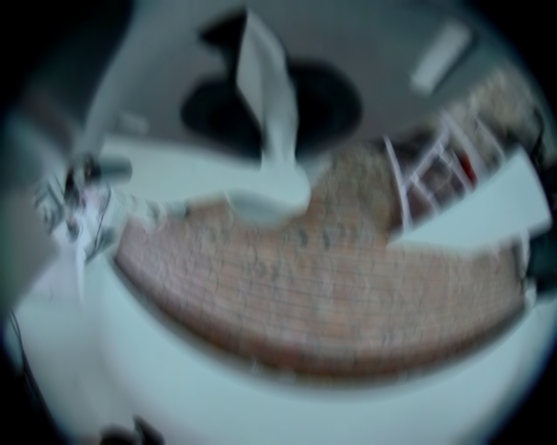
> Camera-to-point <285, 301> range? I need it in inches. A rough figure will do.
21
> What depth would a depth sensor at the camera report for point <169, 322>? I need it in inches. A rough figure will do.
21
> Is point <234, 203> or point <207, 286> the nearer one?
point <234, 203>
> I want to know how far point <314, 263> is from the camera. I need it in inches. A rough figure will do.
22
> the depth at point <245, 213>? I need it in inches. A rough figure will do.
21
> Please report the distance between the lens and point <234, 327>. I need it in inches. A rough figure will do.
21
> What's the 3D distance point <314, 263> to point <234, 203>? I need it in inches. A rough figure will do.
17
